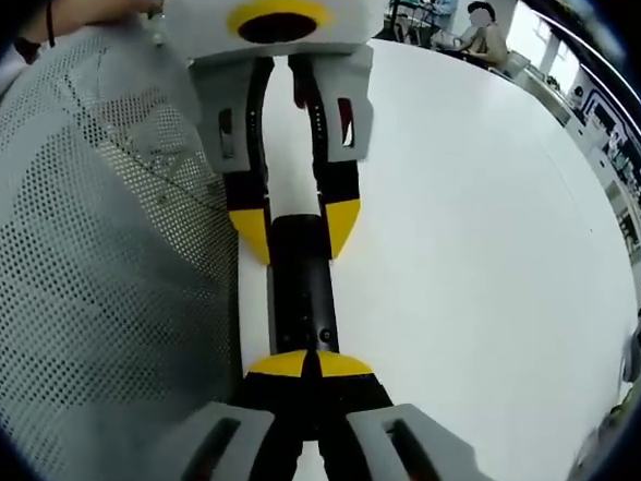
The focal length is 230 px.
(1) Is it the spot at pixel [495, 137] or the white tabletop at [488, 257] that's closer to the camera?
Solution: white tabletop at [488, 257]
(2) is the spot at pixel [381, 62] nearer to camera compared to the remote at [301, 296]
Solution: No
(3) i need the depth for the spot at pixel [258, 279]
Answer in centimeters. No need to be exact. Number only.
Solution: 16
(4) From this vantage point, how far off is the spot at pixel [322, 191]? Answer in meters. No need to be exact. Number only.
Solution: 0.13
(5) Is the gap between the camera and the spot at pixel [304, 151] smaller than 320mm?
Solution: Yes
